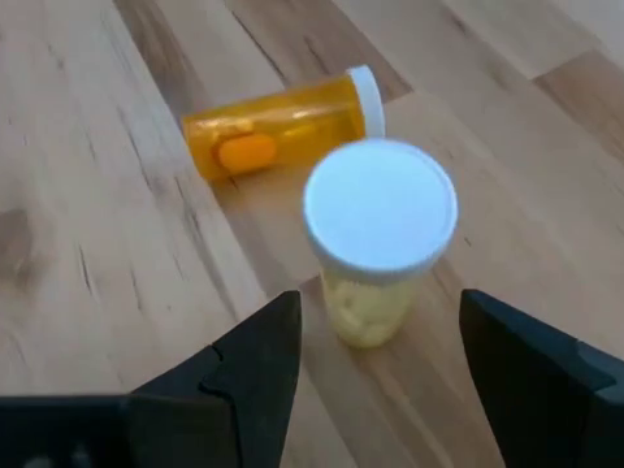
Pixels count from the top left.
Q1. Suppose you drive the end effector forward by 75 mm. Would you still come up short of the yellow bottle seen at x=280, y=129?
A1. no

Q2. In the gripper's own frame, what's the up/down move from the current aim to the white cap seen at x=381, y=199?
A2. up: 36 mm

Q3. Lining up with the yellow bottle seen at x=280, y=129 — what's the left/right and up/down move for the gripper?
A3. left: 33 mm; up: 39 mm

Q4. Tell me the sideways distance I'd have to cover to line up with the white cap seen at x=381, y=199.
A4. left: 5 mm

Q5. What depth does the camera see the white cap seen at x=381, y=199 at?
A5. 71 mm

